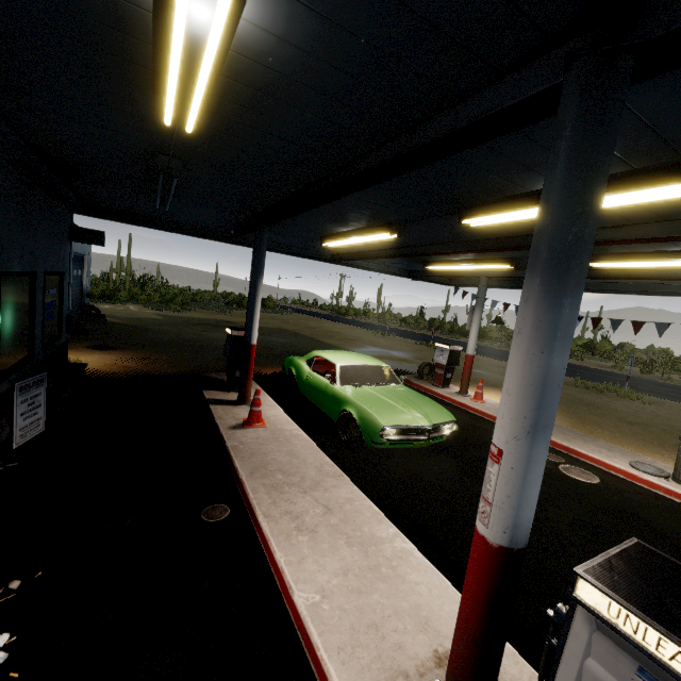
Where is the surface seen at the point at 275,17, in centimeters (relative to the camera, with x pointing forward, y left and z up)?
(192, 37, 182)

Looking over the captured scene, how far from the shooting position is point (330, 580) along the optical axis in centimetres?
317

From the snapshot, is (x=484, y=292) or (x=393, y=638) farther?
(x=484, y=292)

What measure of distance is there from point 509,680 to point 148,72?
209 inches

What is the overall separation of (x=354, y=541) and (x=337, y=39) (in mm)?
4345

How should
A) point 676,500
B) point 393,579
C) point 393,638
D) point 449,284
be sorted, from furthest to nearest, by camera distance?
point 449,284
point 676,500
point 393,579
point 393,638

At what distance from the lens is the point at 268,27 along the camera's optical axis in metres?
2.00

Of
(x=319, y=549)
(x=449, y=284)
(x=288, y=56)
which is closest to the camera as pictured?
(x=288, y=56)

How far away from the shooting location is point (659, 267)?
6.97 meters

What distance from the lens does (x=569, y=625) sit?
1.57 metres

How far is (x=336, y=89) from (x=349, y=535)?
424 cm

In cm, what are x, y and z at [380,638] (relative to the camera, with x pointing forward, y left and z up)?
(268, -31, -235)

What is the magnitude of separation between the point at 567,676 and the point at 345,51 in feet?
11.5

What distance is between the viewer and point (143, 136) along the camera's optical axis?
388 centimetres

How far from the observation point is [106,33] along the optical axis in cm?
224

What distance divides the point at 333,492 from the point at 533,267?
12.8ft

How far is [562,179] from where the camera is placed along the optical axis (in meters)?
1.68

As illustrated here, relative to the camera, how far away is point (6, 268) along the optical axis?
15.9ft

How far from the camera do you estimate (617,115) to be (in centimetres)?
160

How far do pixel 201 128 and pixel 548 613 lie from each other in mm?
4699

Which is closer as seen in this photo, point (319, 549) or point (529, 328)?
point (529, 328)

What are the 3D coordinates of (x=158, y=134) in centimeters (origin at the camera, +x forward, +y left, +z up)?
(376, 201, 227)

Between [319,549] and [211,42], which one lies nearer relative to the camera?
[211,42]
